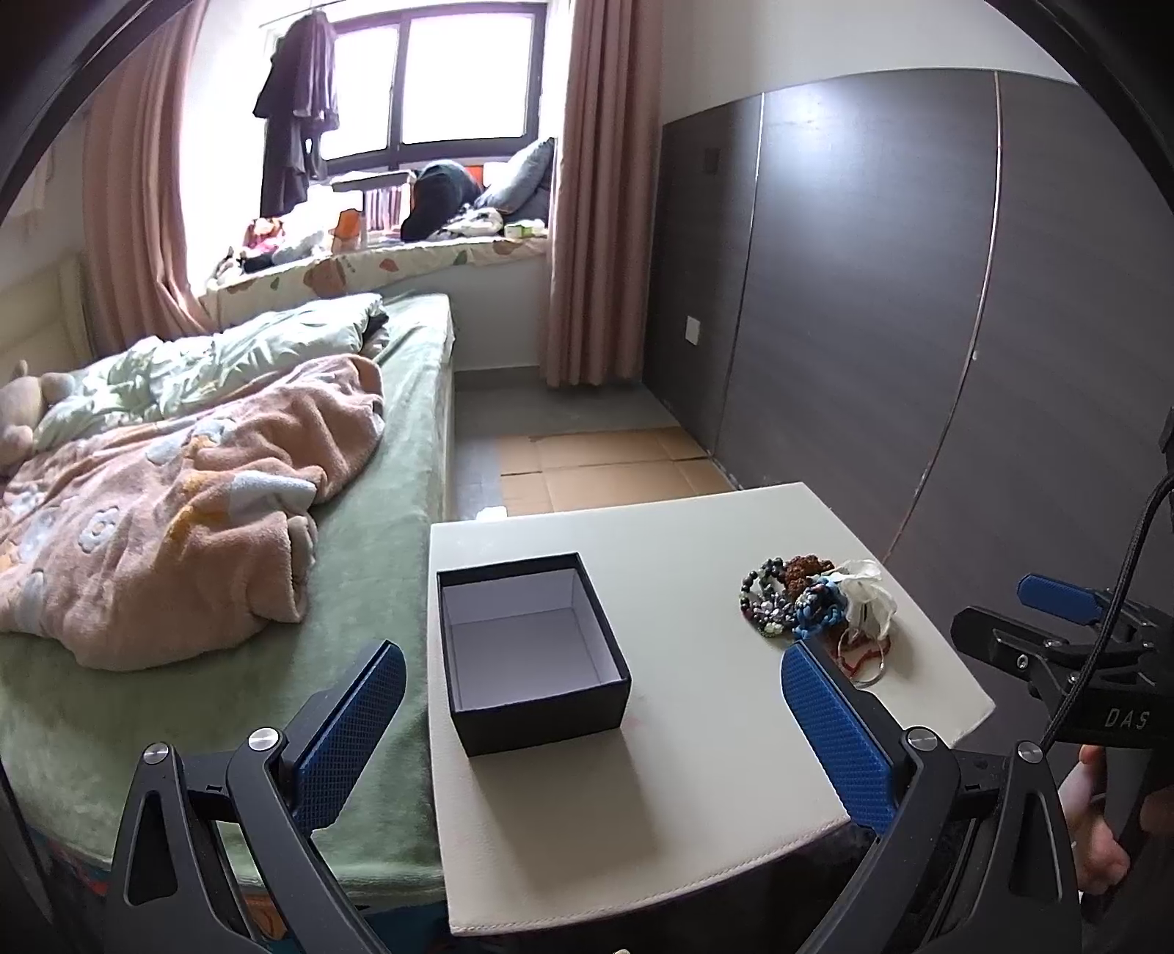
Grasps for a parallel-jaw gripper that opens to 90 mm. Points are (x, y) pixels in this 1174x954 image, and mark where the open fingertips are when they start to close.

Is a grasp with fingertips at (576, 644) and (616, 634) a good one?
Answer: Yes

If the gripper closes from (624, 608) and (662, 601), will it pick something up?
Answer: No

